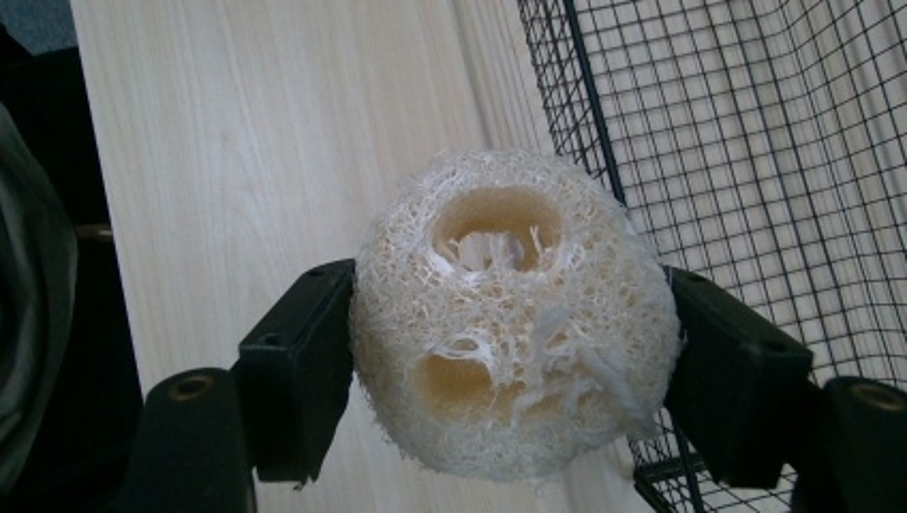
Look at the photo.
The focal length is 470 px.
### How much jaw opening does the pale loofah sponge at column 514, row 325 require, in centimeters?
5.1 centimeters

